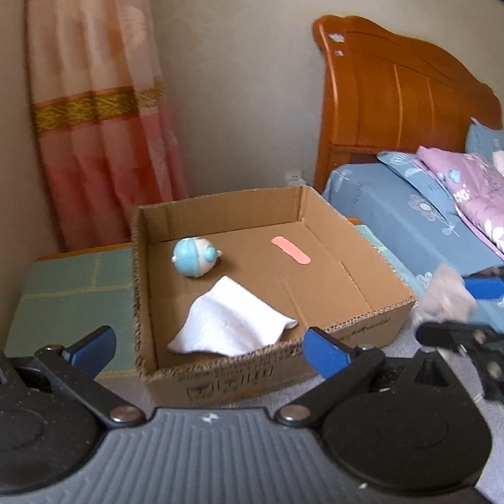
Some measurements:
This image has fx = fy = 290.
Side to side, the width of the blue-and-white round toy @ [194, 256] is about 4.7 centimetres.
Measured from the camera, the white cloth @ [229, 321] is 26.7 centimetres away.
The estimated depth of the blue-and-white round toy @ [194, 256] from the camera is 31.8 centimetres.
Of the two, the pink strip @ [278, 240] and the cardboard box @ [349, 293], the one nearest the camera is the cardboard box.
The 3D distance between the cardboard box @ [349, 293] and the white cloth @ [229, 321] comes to 15.4 centimetres.
